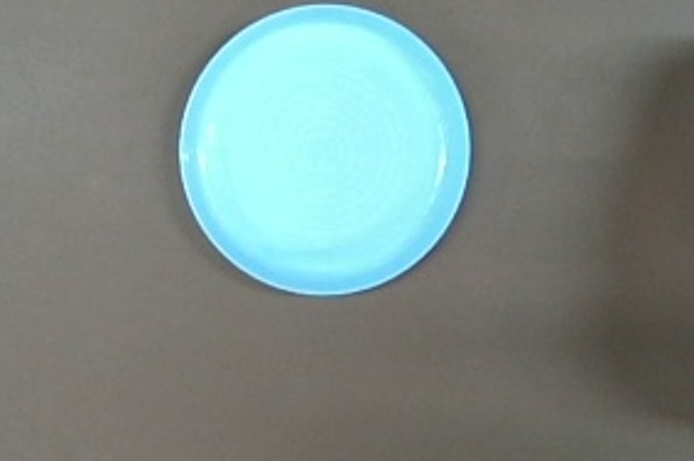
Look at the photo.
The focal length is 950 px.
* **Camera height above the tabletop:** 630mm.
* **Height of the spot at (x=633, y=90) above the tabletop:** 0mm.
